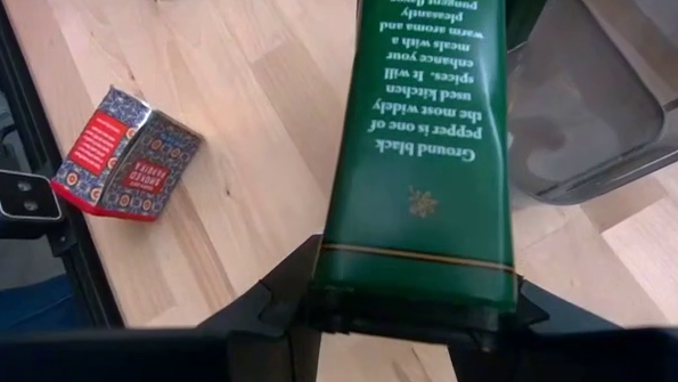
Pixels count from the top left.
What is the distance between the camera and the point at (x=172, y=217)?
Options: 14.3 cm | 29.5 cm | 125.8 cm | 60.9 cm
29.5 cm
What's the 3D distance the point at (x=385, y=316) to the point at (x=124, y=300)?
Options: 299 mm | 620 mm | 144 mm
299 mm
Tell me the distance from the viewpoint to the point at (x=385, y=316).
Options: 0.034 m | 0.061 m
0.061 m
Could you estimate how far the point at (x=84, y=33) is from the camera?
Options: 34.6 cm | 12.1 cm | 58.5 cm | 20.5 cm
34.6 cm
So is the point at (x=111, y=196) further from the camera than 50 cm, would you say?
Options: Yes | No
No
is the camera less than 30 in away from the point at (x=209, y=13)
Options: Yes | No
Yes
